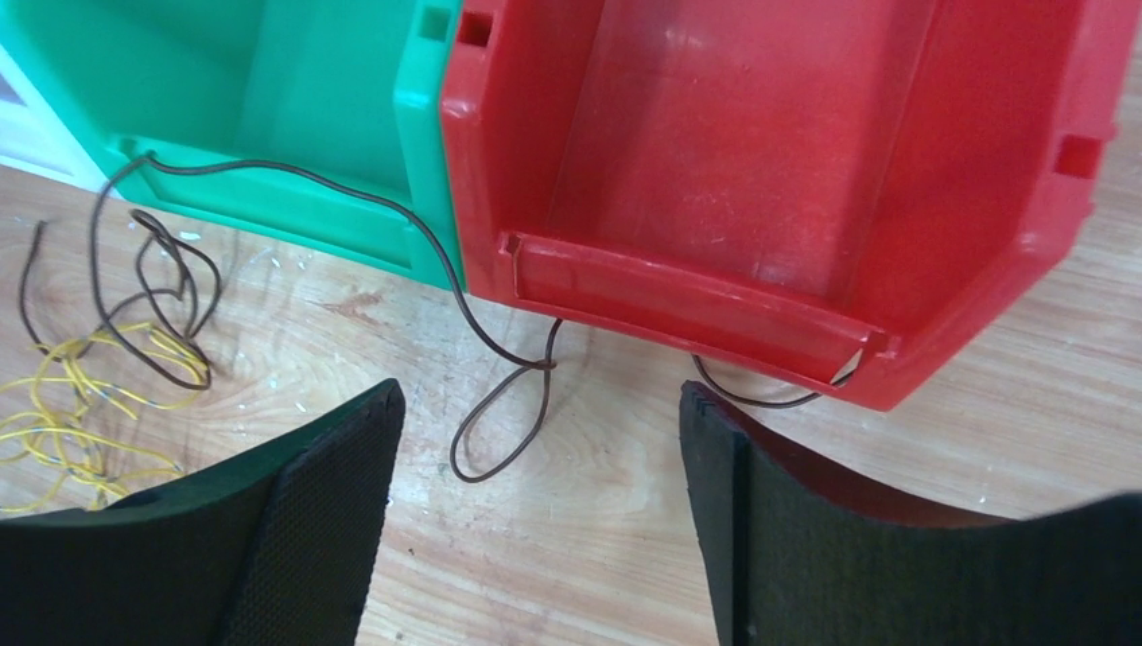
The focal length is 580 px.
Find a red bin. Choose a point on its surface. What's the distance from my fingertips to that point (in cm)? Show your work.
Where the fingertips would meet: at (542, 396), depth ≈ 14.9 cm
Red bin: at (775, 182), depth ≈ 18.0 cm
Forward = object depth - fingertip depth = 18.0 - 14.9 = 3.1 cm
Right of the fingertips ≈ 7.1 cm
Down from the fingertips ≈ -6.2 cm
Straight-line distance = √(forward² + right² + down²) = √(3.1² + 7.1² + (-6.2)²) = 9.9 cm
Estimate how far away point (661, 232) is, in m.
0.186
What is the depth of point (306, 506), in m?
0.092
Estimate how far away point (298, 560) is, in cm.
9.0
